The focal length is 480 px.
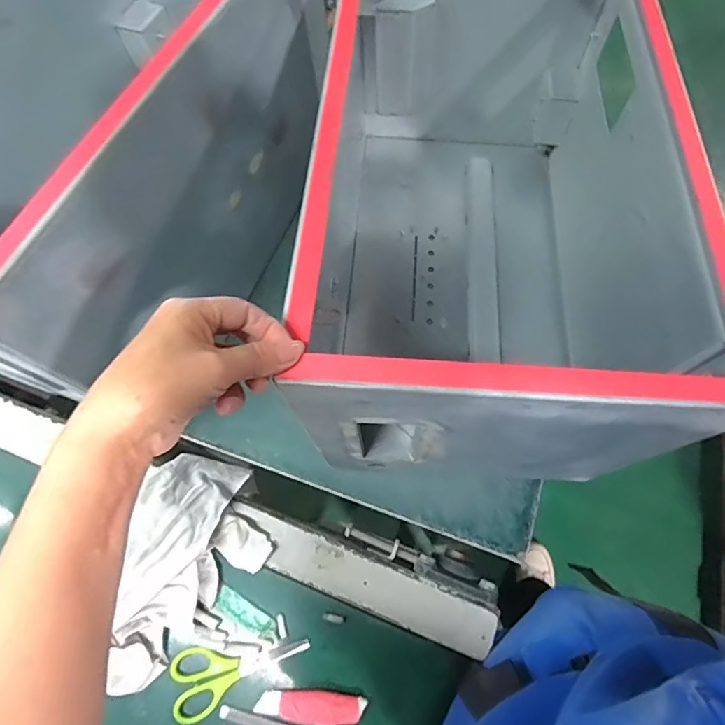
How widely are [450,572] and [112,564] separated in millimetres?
382

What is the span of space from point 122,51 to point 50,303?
0.530 m

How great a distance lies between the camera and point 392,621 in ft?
1.670

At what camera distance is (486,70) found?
2.102ft

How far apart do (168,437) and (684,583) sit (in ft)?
4.582

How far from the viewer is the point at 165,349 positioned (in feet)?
0.769

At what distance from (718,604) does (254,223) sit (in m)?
1.417

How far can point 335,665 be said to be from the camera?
0.503 meters

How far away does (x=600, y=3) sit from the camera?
0.514 meters

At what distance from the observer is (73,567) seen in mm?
214

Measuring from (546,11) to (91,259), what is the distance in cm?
58.8

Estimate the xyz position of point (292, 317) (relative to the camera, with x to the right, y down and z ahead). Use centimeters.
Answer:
(-4.2, -2.9, 30.0)

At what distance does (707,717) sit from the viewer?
21.5 cm

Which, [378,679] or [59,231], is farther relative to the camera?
[378,679]

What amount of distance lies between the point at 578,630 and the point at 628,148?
0.456m

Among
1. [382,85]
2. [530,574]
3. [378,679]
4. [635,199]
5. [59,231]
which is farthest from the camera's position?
[530,574]

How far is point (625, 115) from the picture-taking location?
1.496ft

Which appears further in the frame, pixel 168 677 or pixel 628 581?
pixel 628 581

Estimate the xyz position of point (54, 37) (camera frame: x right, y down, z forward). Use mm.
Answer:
(-377, -403, 594)

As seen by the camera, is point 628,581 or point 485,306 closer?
point 485,306

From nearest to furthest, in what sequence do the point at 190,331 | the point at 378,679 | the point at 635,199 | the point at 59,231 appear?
1. the point at 190,331
2. the point at 59,231
3. the point at 635,199
4. the point at 378,679

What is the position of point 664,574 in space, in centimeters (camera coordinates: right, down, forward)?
(77.1, 53.5, 119.4)

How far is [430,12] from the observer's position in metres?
0.529
